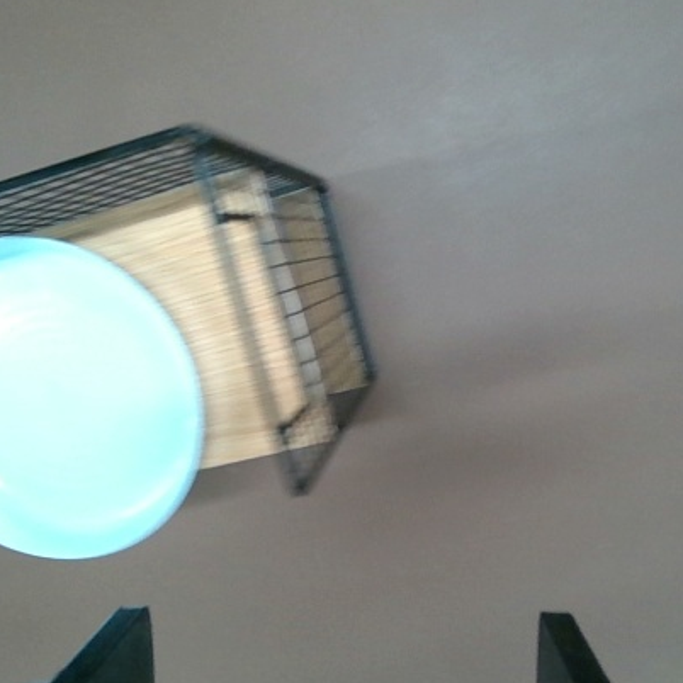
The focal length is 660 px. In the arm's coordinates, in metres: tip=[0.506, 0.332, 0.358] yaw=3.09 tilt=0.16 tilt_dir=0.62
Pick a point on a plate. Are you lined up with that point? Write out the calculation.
Plate: pixel (41, 391)
Going straight down, the gripper lands at: (433, 368)
Gap right in the image ≈ -0.217 m
Gap up in the image ≈ 0.015 m (measured in the arm's xy plane; from this camera angle, the point appears below the landing spot)
Image right, in the arm's axes = (cos(yaw), sin(yaw)) = (cos(3.09), sin(3.09)) = (-0.999, 0.052)
Image up, in the arm's axes = (-sin(yaw), cos(yaw)) = (-0.052, -0.999)
Move = gap right * image right + gap up * image up = -0.217 * (-0.999, 0.052) + 0.015 * (-0.052, -0.999) = (0.216, -0.026) m
New position = tip + move = (0.506, 0.332) + (0.216, -0.026) = (0.722, 0.306) m
Length of the move = sqrt(0.216^2 + (-0.026)^2) = 0.218 m
Lined up (within 0.02 m)? 0.218 >= 0.02, so no
